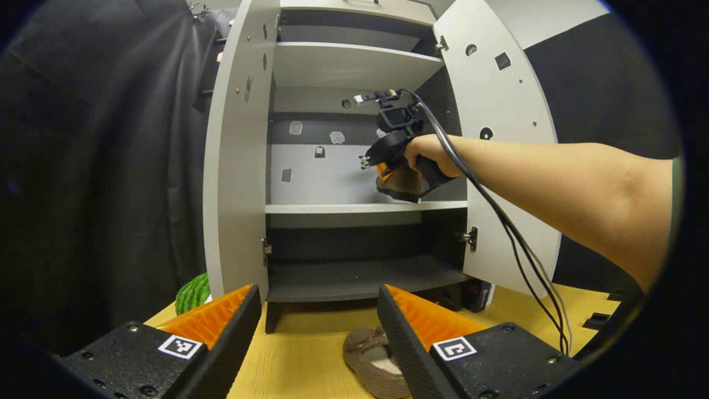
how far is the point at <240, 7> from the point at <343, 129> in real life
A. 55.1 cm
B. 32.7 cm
A
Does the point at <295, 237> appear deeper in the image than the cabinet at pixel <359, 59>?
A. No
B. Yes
B
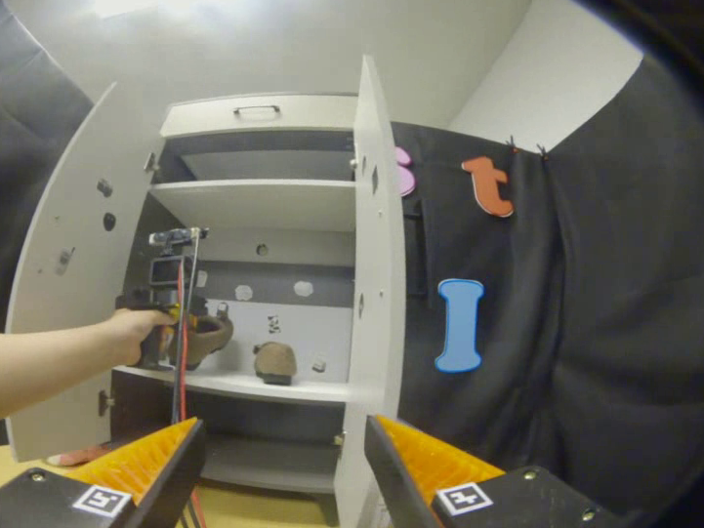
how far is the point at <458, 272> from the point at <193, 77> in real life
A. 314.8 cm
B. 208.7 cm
B
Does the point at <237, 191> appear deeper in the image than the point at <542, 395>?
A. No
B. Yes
A
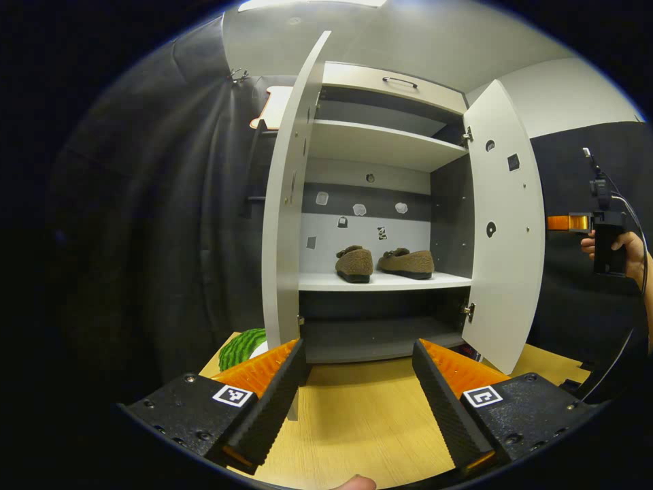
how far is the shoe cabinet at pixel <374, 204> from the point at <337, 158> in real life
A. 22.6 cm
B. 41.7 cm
A
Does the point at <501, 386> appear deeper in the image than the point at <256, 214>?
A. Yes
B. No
B
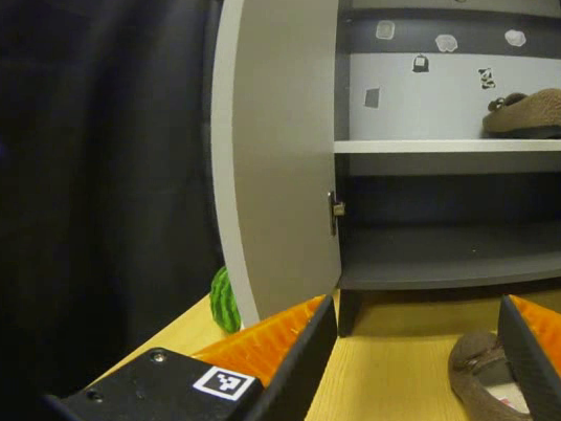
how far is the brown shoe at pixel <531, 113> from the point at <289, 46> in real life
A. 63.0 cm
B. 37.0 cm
B
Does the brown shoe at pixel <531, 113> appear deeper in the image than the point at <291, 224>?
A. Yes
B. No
A
